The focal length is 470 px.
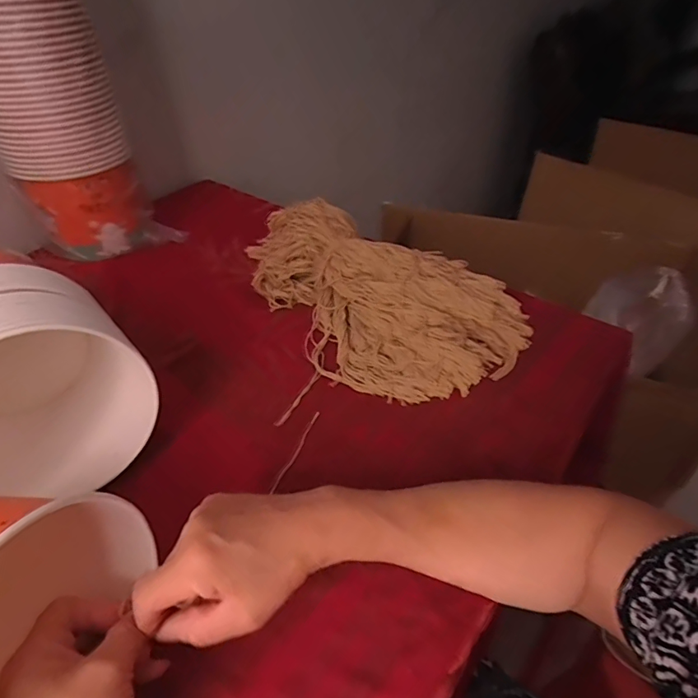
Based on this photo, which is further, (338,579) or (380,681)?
(338,579)

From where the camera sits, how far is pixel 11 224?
72.2 cm

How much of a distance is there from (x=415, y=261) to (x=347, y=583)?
1.258 feet

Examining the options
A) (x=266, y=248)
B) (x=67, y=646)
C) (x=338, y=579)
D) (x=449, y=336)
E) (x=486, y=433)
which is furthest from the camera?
(x=266, y=248)

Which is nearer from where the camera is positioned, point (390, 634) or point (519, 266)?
point (390, 634)

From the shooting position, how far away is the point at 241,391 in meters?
0.504

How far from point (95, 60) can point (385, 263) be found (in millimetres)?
454

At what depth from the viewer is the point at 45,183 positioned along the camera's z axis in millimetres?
634

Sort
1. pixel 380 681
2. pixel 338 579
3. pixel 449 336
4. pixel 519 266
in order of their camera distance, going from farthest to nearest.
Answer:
pixel 519 266 > pixel 449 336 > pixel 338 579 > pixel 380 681

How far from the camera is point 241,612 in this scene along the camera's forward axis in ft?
0.922

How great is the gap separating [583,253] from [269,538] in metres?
1.088

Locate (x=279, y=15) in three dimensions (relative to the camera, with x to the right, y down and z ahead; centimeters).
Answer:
(-19.2, -92.0, 130.4)

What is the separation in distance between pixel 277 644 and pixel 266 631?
0.038 feet

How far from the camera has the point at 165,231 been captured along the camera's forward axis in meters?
0.748

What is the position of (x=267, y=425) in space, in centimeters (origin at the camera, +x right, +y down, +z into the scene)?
(-8.1, 7.6, 47.0)

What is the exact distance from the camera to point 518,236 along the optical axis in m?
1.127

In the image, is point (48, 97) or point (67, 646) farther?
point (48, 97)

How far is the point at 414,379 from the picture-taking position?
0.502 metres

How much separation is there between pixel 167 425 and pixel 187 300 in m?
0.224

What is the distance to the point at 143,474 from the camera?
0.437 m

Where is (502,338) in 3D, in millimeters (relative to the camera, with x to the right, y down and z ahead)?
(178, -12, 547)

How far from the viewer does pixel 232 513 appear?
0.304 metres

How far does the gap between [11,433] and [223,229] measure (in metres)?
0.460
